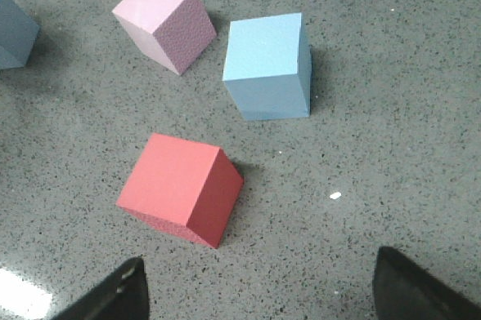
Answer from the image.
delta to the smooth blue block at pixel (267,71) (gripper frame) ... Right by 0.4 cm / up by 3.6 cm / forward by 21.2 cm.
